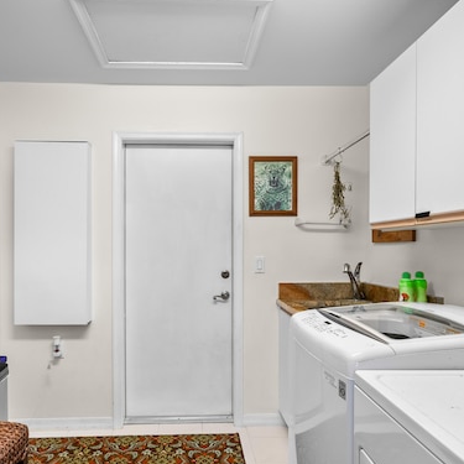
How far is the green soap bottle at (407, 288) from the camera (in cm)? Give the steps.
Edge pixels: (405, 271), (406, 302)
Physical size ≈ 15.5 cm
Size in the image = √((406 − 405)² + (302 − 271)²) = 31 px
Focal length ≈ 390 px
Depth = focal length × physical size ÷ size in the image = 390 × 15.5 ÷ 31 = 195.0 cm
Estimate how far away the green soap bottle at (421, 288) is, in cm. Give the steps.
Edge pixels: (420, 271), (420, 302)
Physical size ≈ 15.8 cm
Size in the image = 302 − 271 = 31 px
Depth = focal length × physical size ÷ size in the image = 390 × 15.8 ÷ 31 = 198.8 cm
